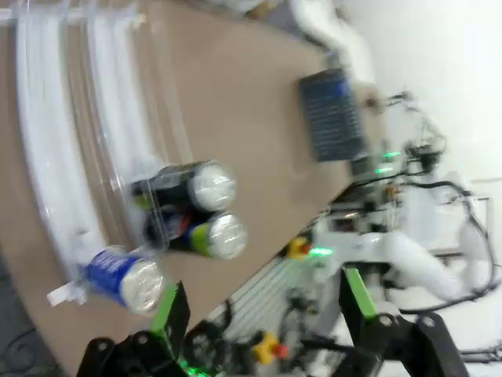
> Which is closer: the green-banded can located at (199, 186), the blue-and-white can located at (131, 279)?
the blue-and-white can
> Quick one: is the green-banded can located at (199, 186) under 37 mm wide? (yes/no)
no
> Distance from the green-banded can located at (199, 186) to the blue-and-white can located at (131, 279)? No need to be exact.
about 12 cm
